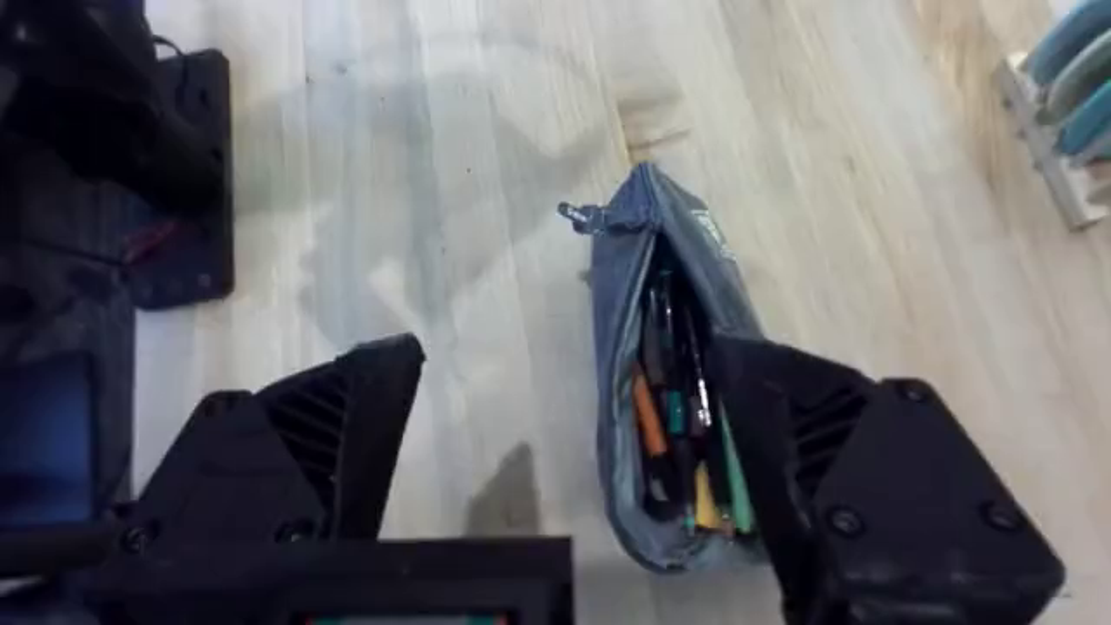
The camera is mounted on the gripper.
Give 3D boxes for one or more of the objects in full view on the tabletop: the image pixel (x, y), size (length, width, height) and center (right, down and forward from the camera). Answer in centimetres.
1. gray pencil case: [650, 212]; [21.1, 8.8, 9.7]; [6.2, 3.0, 35.3] cm

